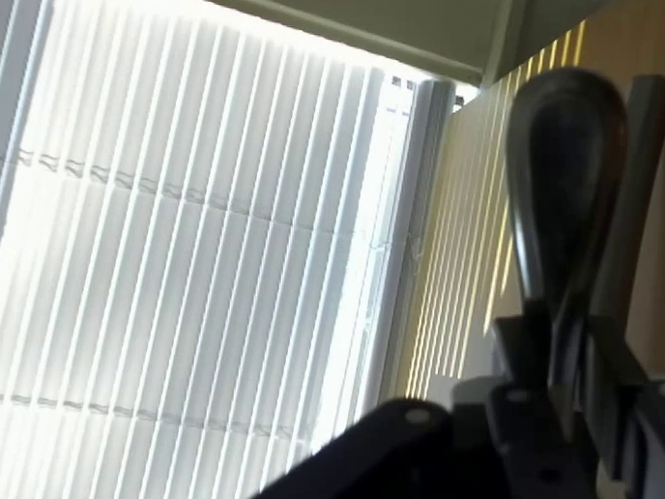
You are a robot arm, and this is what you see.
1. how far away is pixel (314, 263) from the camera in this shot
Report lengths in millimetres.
705 mm
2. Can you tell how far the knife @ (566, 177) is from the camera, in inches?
5.8 in
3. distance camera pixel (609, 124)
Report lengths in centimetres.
14.6 cm
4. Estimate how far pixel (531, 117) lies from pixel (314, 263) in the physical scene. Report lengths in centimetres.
56.1 cm
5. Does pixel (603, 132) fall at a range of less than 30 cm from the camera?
yes
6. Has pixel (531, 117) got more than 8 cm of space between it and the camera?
yes
